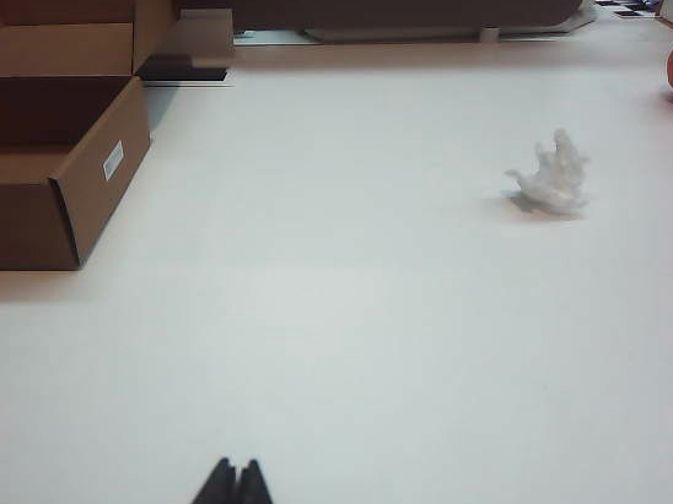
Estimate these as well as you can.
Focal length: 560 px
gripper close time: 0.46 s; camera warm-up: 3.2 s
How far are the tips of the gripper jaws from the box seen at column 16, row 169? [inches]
17.0 inches.

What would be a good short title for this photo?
Open Box on a White Table

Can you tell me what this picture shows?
A white tabletop with an open brown cardboard box on the left, a crumpled whitish object on the right, and the dark tips of a gripper at the bottom edge.

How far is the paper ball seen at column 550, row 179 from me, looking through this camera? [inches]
15.3 inches.

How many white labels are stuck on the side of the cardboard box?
Just one

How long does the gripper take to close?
The gripper takes 0.46 s to close.

